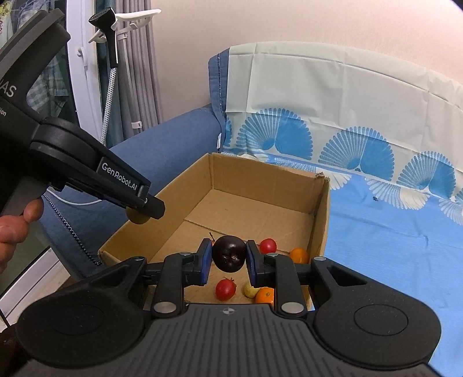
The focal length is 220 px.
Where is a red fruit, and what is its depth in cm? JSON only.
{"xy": [225, 288], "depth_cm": 30.2}
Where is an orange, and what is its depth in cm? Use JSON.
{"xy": [265, 296], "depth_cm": 28.0}
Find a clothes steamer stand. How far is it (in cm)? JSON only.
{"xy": [113, 58], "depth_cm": 62.2}
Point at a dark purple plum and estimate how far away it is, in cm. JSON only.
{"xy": [229, 257], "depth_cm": 12.6}
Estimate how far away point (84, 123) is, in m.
0.928
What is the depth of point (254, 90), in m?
0.669
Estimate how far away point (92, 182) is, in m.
0.101
